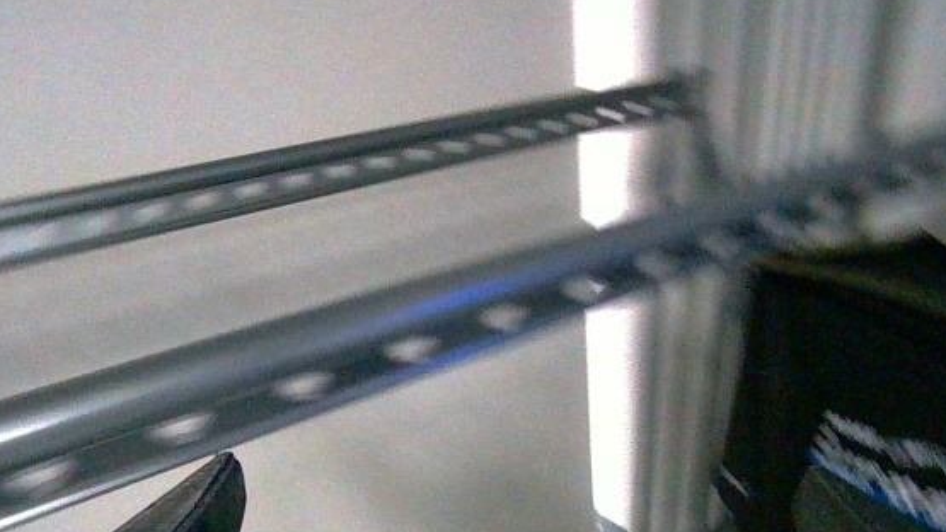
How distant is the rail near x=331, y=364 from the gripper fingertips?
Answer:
Distance from the claw tips to the rail near x=331, y=364 is estimated at 23.1 centimeters.
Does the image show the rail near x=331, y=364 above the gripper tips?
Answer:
Yes.
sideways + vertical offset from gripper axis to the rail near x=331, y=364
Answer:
To line the gripper up with the rail near x=331, y=364 in its own frame, it should move 6.6 centimeters to the left and 9.8 centimeters down.
